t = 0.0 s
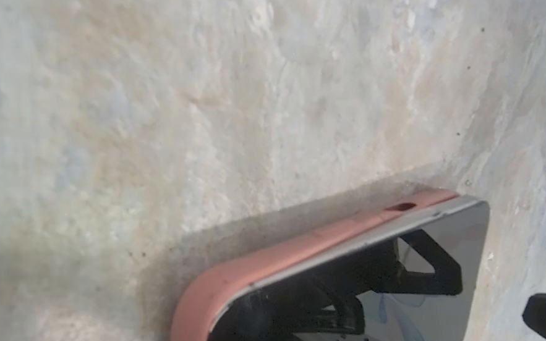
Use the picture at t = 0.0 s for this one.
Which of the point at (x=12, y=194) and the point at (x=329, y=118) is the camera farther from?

the point at (x=329, y=118)

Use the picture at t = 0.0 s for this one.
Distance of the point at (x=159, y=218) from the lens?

~8.7 cm

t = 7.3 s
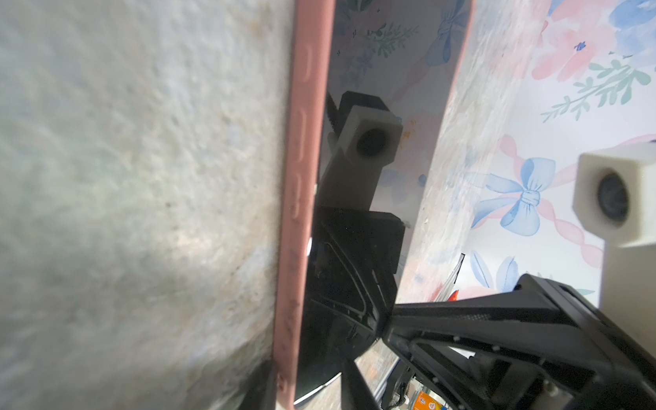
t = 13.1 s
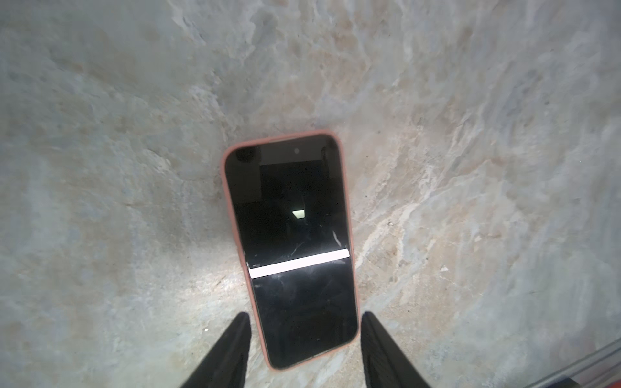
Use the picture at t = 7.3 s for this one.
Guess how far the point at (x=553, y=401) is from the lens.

~11.3 cm

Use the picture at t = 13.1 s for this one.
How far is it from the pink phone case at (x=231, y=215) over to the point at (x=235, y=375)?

~7.3 cm

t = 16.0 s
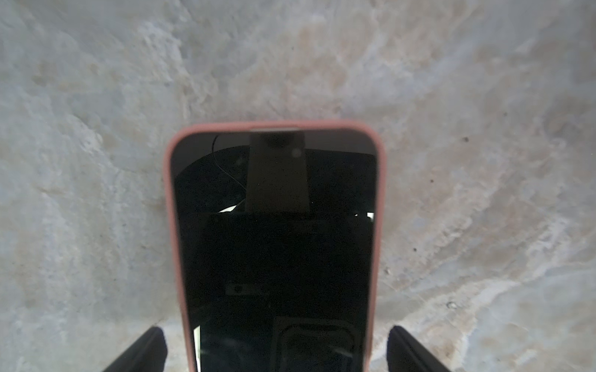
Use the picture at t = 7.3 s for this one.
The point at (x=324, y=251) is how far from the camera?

~8.5 cm

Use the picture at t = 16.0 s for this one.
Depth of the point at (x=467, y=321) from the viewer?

~11.6 cm

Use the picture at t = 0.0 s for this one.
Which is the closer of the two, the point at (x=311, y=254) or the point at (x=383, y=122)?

the point at (x=311, y=254)

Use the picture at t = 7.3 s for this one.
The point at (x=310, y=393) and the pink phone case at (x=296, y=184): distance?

~8.0 cm

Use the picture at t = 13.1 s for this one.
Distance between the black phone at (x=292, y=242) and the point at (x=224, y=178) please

~5.5 cm

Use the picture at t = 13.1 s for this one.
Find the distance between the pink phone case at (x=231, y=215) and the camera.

~12.7 cm

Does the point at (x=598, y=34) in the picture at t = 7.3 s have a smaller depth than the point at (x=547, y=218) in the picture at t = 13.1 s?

no

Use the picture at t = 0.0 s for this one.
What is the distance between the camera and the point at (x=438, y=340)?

~17.0 cm

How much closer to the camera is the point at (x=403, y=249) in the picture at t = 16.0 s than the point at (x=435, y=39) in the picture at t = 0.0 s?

6.4 cm

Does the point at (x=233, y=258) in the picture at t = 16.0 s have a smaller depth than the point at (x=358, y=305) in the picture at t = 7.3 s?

yes

